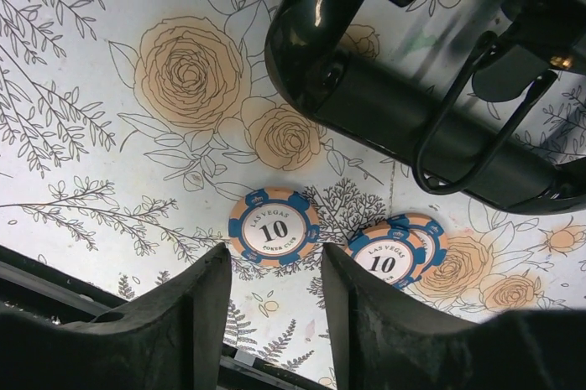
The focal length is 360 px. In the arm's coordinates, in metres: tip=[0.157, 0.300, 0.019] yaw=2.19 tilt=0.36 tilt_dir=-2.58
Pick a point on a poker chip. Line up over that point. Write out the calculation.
Poker chip: pixel (273, 226)
Spot straight below the gripper: (275, 230)
Offset right in the image ≈ 0.000 m
Offset up in the image ≈ 0.003 m
Image right, in the arm's axes = (cos(yaw), sin(yaw)) = (cos(2.19), sin(2.19)) = (-0.580, 0.814)
Image up, in the arm's axes = (-sin(yaw), cos(yaw)) = (-0.814, -0.580)
Move = offset right × image right + offset up × image up = 0.000 × (-0.580, 0.814) + 0.003 × (-0.814, -0.580) = (-0.002, -0.002) m
Target = tip + move = (0.157, 0.300) + (-0.002, -0.002) = (0.155, 0.298) m
Length of the move = √((-0.002)² + (-0.002)²) = 0.003 m
Lined up already (within 0.02 m)? 0.003 < 0.02, so yes
